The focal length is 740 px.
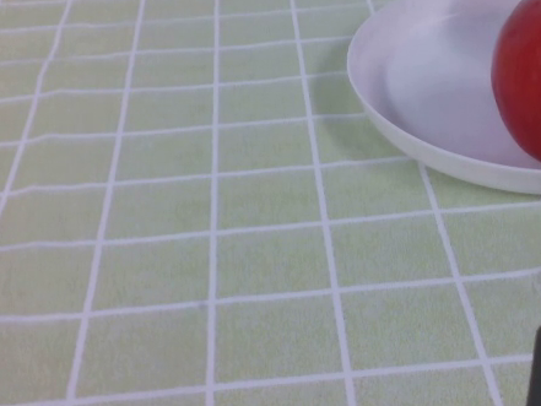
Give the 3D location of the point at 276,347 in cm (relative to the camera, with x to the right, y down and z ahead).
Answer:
(0.2, 5.3, 26.8)

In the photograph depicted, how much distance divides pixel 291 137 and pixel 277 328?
12.1 centimetres

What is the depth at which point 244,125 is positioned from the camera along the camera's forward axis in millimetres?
377

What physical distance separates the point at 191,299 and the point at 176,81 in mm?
166

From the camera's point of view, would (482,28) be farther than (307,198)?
Yes

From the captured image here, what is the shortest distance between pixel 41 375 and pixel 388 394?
0.405 feet

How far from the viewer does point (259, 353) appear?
26.7 centimetres

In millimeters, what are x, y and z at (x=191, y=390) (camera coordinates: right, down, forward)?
(-27, 65, 258)

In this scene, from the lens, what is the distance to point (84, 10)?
491 mm

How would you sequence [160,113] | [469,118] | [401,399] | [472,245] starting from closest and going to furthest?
1. [401,399]
2. [472,245]
3. [469,118]
4. [160,113]

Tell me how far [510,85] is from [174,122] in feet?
0.56

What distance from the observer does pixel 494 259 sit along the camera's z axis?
291 millimetres

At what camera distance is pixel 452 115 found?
36.4 cm

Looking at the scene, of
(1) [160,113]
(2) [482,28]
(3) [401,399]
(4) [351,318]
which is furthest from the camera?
(2) [482,28]

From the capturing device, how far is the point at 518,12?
31.0cm

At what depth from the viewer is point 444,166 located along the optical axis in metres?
0.32

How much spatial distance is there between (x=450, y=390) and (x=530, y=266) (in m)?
0.07

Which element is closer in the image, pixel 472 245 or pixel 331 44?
pixel 472 245

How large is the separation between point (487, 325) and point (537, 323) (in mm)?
18

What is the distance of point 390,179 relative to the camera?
335mm

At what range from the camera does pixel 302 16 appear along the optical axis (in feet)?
1.52

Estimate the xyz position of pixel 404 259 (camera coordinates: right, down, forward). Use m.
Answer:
(0.054, 0.023, 0.296)

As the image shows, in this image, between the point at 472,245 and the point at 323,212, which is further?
the point at 323,212
